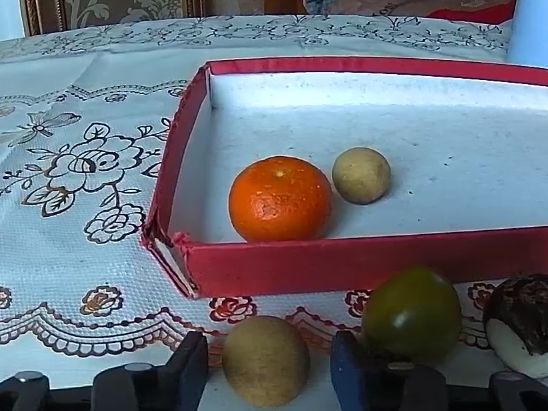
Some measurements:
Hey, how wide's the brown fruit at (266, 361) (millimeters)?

Approx. 27 mm.

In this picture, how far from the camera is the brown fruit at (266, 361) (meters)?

Approx. 0.141 m.

